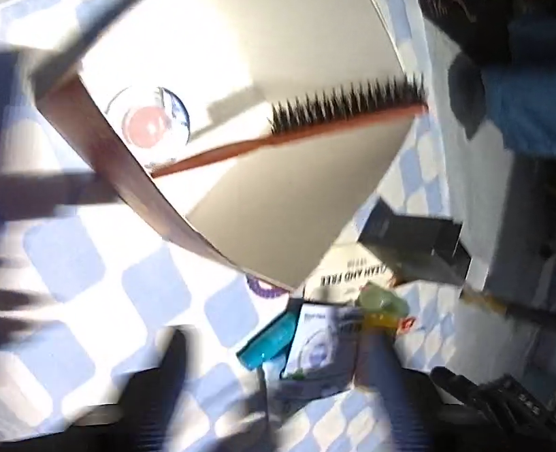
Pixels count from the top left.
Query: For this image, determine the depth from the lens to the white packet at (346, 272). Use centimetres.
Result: approximately 43.8 centimetres
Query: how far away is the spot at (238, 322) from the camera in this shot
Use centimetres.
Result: approximately 36.3 centimetres
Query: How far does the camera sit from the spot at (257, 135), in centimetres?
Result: approximately 33.7 centimetres
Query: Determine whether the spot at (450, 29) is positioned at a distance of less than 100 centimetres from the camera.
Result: yes
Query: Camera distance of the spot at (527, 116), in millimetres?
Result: approximately 447 millimetres
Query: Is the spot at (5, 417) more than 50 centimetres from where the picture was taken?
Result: no
